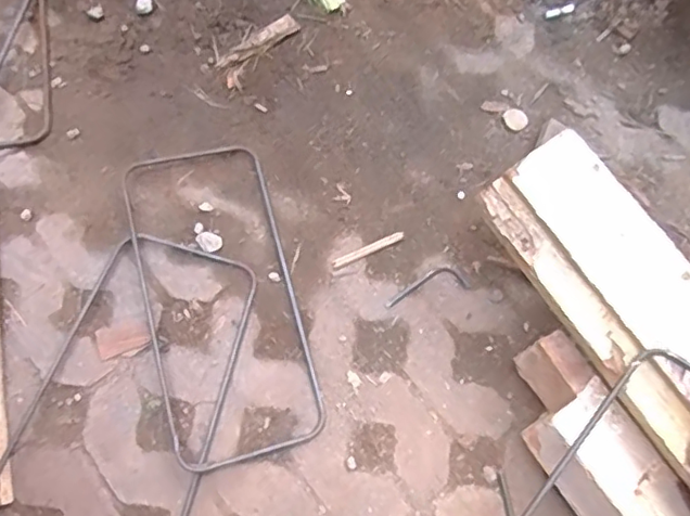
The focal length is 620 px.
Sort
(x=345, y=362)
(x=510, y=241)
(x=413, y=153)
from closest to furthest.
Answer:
(x=510, y=241), (x=345, y=362), (x=413, y=153)

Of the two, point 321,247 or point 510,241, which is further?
point 321,247

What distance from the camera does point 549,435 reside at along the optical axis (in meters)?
0.57

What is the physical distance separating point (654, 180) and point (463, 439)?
388 millimetres

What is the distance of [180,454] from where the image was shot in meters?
0.62

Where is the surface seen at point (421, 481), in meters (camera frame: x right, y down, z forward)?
(0.077, 0.227, 0.628)

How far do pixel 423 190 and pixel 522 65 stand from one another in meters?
0.22

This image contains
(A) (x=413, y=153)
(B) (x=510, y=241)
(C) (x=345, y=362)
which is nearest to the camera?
(B) (x=510, y=241)

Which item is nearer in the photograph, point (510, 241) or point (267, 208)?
point (510, 241)

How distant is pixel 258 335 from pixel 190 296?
0.09 meters

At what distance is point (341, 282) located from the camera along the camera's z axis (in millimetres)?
697

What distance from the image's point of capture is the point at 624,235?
565 mm

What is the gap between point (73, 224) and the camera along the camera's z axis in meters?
0.71

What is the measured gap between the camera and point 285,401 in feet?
2.13

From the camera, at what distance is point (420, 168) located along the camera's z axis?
747 millimetres

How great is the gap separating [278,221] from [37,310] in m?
0.28

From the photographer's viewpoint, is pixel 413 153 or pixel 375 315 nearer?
pixel 375 315

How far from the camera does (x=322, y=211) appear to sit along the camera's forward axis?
2.371 ft

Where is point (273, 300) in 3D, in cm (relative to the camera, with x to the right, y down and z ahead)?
(-7.8, 4.7, 68.5)

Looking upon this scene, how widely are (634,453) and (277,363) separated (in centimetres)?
35.5

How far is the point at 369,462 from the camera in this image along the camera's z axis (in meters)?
0.63

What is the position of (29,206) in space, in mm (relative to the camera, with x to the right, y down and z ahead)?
(-364, -59, 717)

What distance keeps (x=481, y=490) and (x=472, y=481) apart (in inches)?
0.46
